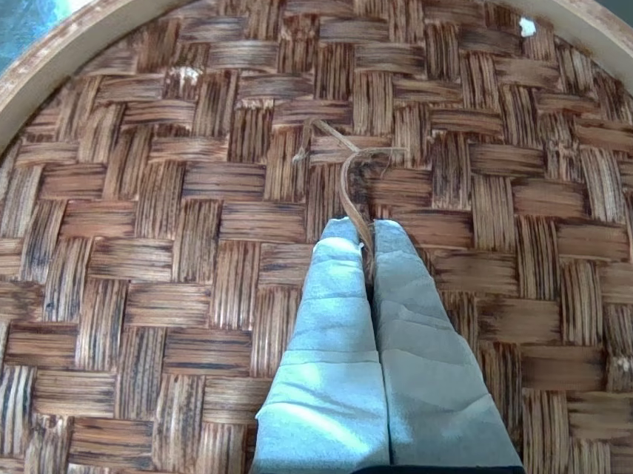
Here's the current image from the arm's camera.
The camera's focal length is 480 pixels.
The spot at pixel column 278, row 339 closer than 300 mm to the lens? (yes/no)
Yes
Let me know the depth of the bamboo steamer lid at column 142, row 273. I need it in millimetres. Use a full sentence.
Seen from the camera, the bamboo steamer lid at column 142, row 273 lies at a depth of 154 mm.
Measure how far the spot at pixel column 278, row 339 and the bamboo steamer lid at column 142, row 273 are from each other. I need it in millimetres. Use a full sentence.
The distance of the spot at pixel column 278, row 339 from the bamboo steamer lid at column 142, row 273 is about 49 mm.
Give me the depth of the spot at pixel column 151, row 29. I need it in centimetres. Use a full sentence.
The distance from the camera to the spot at pixel column 151, row 29 is 17.9 cm.
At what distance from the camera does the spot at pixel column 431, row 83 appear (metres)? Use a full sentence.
Relative to the camera, the spot at pixel column 431, row 83 sits at a depth of 0.172 m.
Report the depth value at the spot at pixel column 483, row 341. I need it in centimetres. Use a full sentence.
In this image, the depth of the spot at pixel column 483, row 341 is roughly 14.5 cm.
